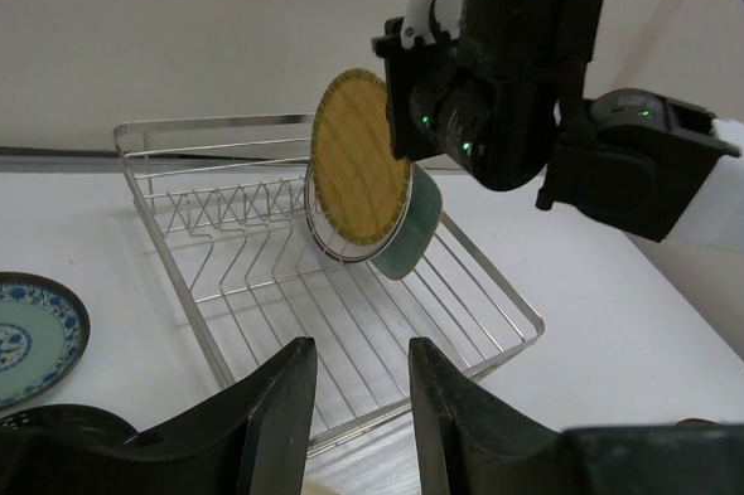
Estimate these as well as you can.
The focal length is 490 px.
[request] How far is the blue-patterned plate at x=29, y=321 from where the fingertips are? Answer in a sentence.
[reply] I'd put it at 43.4 cm.
